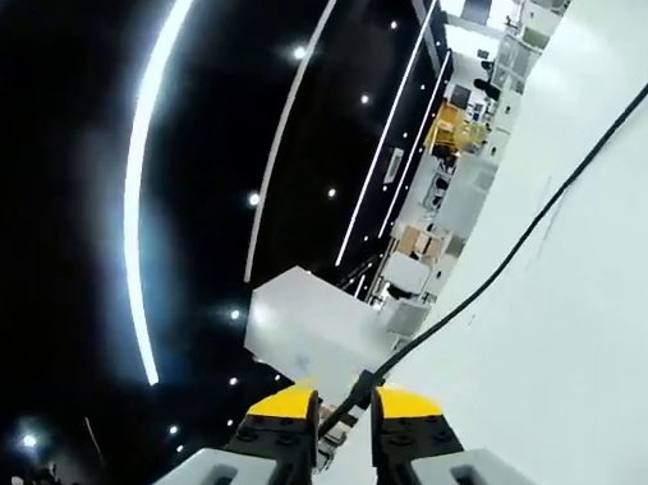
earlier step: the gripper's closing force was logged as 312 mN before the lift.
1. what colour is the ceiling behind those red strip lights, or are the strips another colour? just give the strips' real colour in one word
white
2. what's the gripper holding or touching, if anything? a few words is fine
a black cable
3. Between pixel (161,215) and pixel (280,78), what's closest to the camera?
pixel (161,215)
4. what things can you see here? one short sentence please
there's a black cable, a gripper, a big white surface, some white boxy shapes and a dark ceiling with lights.
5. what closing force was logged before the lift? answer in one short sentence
the closing force was logged as 312 mN.
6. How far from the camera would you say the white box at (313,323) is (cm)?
304 centimetres
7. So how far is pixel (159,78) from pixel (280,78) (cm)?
174 centimetres
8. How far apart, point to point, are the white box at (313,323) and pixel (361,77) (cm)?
376 centimetres
